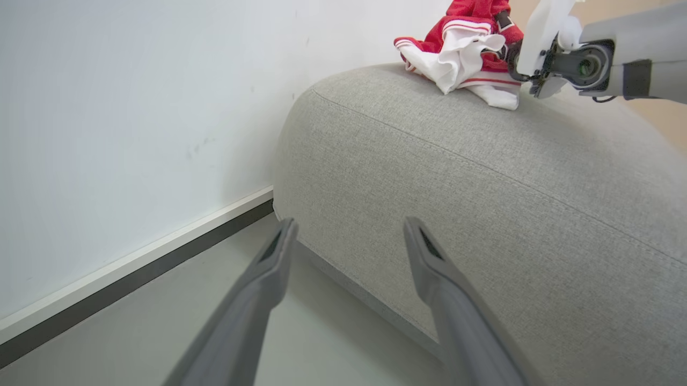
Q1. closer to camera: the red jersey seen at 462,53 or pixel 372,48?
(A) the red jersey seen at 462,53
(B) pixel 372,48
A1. A

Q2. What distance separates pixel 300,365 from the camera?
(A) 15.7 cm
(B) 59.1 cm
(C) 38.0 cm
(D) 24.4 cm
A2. C

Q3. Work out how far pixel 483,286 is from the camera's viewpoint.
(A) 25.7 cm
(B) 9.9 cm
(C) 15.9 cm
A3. A

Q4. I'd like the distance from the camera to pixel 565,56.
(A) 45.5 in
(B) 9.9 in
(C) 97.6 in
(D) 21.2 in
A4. B

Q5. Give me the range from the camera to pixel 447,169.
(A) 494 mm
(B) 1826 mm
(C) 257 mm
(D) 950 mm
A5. C

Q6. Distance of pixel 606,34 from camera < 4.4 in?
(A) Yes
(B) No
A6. B

